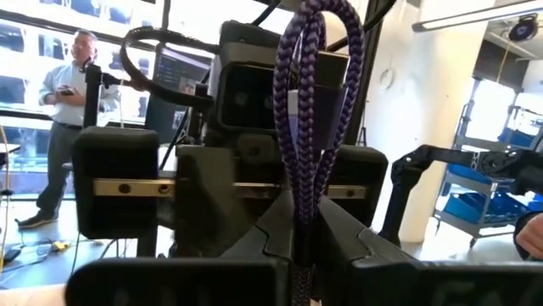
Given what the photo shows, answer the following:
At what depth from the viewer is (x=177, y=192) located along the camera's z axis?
0.149 m

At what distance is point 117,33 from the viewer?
2842 millimetres

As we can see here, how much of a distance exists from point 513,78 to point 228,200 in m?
5.513

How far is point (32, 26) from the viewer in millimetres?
2563

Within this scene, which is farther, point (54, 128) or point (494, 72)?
point (494, 72)

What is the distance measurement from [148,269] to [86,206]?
142 millimetres

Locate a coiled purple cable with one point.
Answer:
[314,127]

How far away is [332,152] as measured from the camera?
0.085 meters

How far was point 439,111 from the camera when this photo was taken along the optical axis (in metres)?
2.961

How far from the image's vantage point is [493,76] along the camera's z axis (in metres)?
3.974

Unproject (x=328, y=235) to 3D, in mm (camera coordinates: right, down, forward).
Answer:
(14, 21, 72)

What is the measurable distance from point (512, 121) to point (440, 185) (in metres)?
1.764

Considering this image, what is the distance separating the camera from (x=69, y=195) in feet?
8.805

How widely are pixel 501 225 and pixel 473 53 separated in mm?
2152

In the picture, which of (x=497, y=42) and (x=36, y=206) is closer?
(x=36, y=206)

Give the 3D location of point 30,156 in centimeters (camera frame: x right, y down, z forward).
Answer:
(-236.3, 1.0, 263.1)

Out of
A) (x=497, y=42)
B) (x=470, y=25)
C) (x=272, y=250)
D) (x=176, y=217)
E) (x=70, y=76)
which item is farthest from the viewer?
(x=497, y=42)

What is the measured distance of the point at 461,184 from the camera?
3.415 metres
